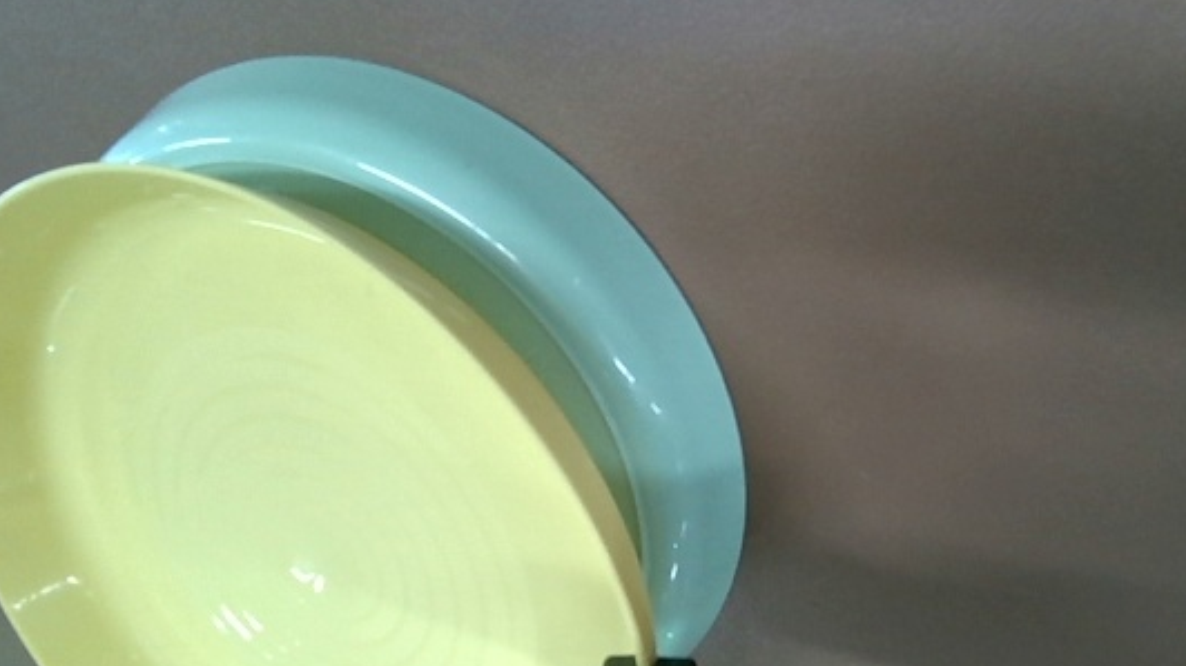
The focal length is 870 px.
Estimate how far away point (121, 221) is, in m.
0.169
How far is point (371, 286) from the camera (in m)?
0.159
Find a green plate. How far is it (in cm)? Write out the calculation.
Location: (640, 375)
Edges: (232, 68), (743, 522)
Apparent span = sqrt((743 - 232)**2 + (522 - 68)**2) = 684 px
True span ~ 14.5 cm
Depth = focal length * true span / apparent span = 870 * 14.5 / 684 = 18.4 cm
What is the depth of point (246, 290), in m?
0.173
